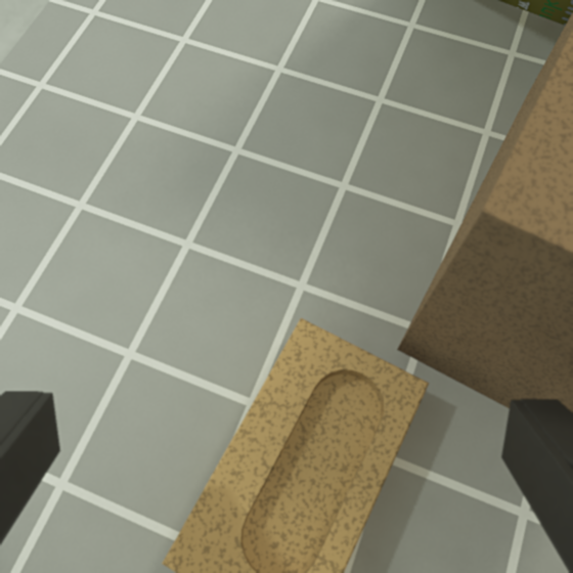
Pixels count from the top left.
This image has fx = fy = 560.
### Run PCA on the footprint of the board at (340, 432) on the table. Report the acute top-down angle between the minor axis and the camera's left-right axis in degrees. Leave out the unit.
29

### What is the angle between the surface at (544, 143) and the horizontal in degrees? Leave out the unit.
0

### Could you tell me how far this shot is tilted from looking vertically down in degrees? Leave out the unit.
23

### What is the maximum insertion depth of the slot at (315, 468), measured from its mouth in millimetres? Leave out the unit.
5

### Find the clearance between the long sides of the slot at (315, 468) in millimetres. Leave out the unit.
18

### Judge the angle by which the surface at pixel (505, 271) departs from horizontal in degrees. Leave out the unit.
90

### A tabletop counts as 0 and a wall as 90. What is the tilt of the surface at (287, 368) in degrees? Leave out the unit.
0

